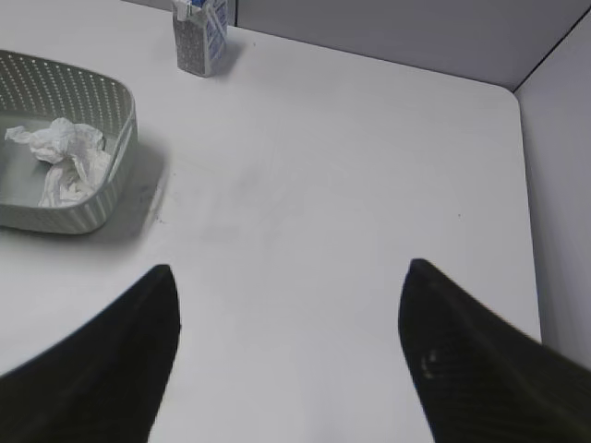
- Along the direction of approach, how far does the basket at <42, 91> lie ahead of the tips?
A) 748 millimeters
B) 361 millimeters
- B
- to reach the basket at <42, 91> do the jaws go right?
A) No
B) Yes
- A
